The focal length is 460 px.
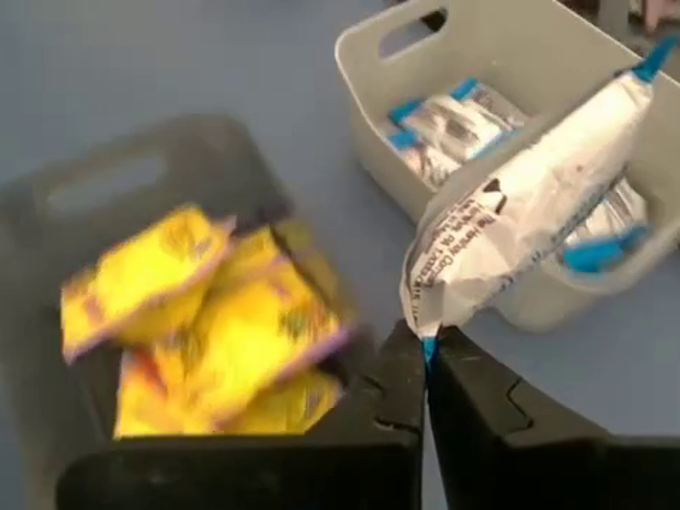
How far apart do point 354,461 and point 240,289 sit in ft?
0.646

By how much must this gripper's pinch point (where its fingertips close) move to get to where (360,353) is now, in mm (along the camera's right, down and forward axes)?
(-10, 34, 146)

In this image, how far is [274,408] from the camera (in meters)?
0.210

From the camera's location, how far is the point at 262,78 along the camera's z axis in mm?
355

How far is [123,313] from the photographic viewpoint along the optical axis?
211mm

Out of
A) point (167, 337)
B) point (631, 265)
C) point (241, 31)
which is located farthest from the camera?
point (241, 31)

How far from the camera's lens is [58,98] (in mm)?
352

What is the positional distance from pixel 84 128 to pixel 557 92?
1.056ft

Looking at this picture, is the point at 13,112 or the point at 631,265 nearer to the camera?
the point at 631,265

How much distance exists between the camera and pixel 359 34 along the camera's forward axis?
25.6 centimetres

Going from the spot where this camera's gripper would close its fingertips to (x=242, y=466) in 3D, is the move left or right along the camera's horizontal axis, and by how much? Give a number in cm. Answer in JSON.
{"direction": "left", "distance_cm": 2.9}

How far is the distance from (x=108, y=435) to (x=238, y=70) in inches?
10.35

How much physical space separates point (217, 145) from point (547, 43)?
8.25 inches

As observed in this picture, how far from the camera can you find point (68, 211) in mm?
237

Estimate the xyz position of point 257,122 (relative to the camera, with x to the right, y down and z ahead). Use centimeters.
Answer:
(-5.8, -9.4, 33.8)

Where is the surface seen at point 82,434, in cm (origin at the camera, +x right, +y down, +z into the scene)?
(-12.5, 8.8, 23.6)

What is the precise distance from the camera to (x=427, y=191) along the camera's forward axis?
9.19 inches

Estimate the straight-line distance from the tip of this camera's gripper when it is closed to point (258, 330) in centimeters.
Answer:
11.7

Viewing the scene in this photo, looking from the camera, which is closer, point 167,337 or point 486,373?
point 486,373

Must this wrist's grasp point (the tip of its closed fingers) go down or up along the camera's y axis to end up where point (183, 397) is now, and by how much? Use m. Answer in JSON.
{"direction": "down", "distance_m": 0.040}

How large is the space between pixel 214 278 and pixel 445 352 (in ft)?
0.565

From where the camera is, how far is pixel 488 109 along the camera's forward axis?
1.015ft

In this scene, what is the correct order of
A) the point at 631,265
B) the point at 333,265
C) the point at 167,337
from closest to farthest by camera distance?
1. the point at 631,265
2. the point at 167,337
3. the point at 333,265

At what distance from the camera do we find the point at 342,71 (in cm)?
24.8

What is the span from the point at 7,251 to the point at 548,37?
31.5 cm

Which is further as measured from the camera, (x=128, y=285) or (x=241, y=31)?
(x=241, y=31)

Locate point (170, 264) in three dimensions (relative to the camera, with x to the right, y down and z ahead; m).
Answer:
(-0.077, 0.004, 0.222)
